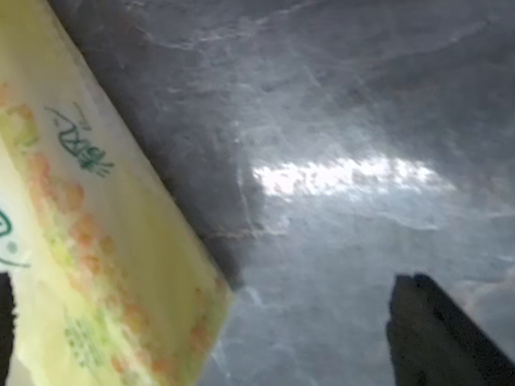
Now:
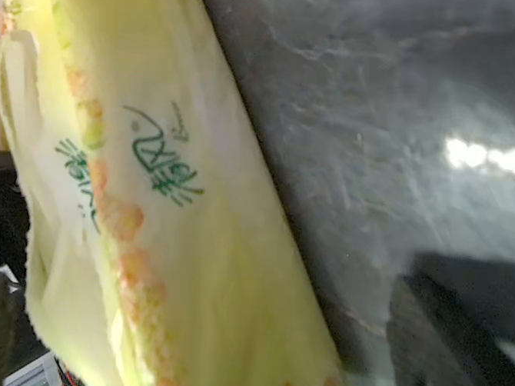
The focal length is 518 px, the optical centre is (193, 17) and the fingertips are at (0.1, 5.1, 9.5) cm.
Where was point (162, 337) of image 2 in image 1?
[120, 276]
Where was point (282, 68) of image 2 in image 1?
[157, 62]
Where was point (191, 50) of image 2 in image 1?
[73, 63]
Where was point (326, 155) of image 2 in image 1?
[198, 118]
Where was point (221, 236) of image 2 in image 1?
[133, 195]
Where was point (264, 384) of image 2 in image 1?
[184, 293]
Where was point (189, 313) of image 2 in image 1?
[131, 255]
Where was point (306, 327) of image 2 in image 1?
[196, 249]
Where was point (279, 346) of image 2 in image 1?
[186, 264]
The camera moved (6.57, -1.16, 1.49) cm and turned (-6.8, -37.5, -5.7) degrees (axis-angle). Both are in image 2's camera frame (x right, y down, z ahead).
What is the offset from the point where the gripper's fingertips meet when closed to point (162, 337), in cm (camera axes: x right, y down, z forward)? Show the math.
Same point in image 1: (120, 276)
Lens distortion: small
Corrected for the turn = (120, 276) rotated by (6.8, 37.5, 5.7) degrees = (453, 235)
Disparity in x = 453 - 162 = 291 px
Pixels from centre = 453 - 193 = 260 px
Depth = (focal length × move right - pixels from centre × move ahead) / disparity = (518 × 6.57 - 260 × 1.49) / 291 = (3403.26 - 387.4) / 291 = 3015.86 / 291 = 10.4 cm
Right of the camera ≈ -0.6 cm
Down from the camera ≈ 6.1 cm
From the fingertips = (right, down, depth) - fingertips = (-0.6, 6.1, 10.4) - (0.1, 5.1, 9.5) = (-0.7, 1.0, 0.9) cm
Between the fingers? maybe
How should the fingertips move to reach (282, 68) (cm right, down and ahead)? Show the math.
Same point in image 1: (157, 62)
Lens distortion: small
Corrected for the turn = (157, 62) rotated by (6.8, 37.5, 5.7) degrees = (533, 16)
Disparity in x = 533 - 282 = 251 px
Pixels from centre = 533 - 193 = 340 px
Depth = (focal length × move right - pixels from centre × move ahead) / disparity = (518 × 6.57 - 340 × 1.49) / 251 = (3403.26 - 506.6) / 251 = 2896.66 / 251 = 11.5 cm
Right of the camera = (x - centre x) × depth / focal length = (282 - 193) × 11.5 / 518 = 2.0 cm
Down from the camera = (y - centre y) × depth / focal length = (68 - 17) × 11.5 / 518 = 1.1 cm
From the fingertips = (right, down, depth) - fingertips = (2.0, 1.1, 11.5) - (0.1, 5.1, 9.5) = (1.9, -4.0, 2.0) cm
Between the fingers? no
